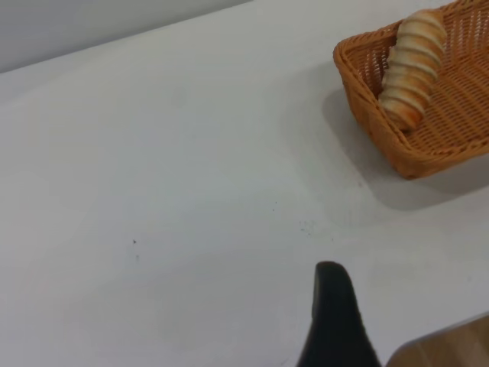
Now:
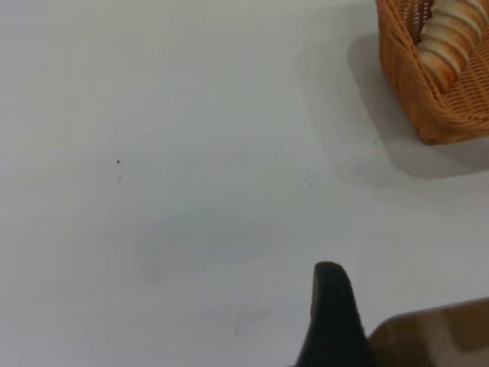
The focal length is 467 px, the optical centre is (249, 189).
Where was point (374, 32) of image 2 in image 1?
[341, 88]
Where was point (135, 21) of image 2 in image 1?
[131, 113]
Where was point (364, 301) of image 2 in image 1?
[375, 335]
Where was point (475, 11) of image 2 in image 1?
[426, 57]
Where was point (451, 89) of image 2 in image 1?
[419, 126]
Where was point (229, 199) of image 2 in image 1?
[237, 259]
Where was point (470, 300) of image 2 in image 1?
[471, 317]
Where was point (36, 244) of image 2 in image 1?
[70, 330]
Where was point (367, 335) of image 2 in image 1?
[382, 366]
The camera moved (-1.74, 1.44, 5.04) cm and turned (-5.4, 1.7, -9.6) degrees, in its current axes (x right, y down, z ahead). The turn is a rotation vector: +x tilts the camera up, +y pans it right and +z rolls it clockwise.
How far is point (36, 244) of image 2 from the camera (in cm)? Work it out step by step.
Match in image 1: (70, 330)
Lens distortion: small
With the camera's turn undone = (70, 330) rotated by (5.4, -1.7, 9.6) degrees = (41, 252)
Parallax in y = 252 - 244 = 8 px, too small to triangulate
Depth by eye ≈ 44.3 cm
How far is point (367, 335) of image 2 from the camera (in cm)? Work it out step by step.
Match in image 1: (382, 366)
Lens distortion: small
With the camera's turn undone = (382, 366) rotated by (5.4, -1.7, 9.6) degrees = (337, 334)
Parallax in x = 337 - 367 = -30 px
Pixels from centre = 337 - 249 = 88 px
Depth = (focal length × move right - pixels from centre × move ahead) / parallax = (467 × (-1.74) - 88 × 5.04) / (-30) = (-812.58 - 443.52) / (-30) = -1256.1 / (-30) = 41.9 cm
